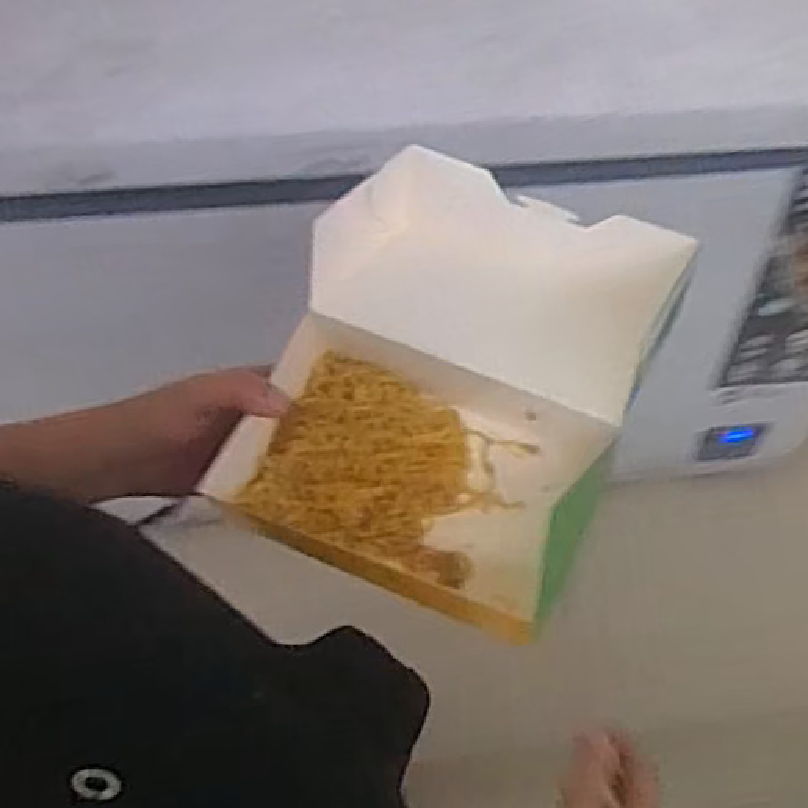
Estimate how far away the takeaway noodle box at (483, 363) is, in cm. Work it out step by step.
Opposite edges: (531, 199), (364, 581)
Real size ≈ 22.4 cm
Size in pixels = √((531 − 364)² + (581 − 199)²) = 417 px
Focal length ≈ 940 px
Depth = focal length × real size / size in pixels = 940 × 22.4 / 417 = 50.5 cm
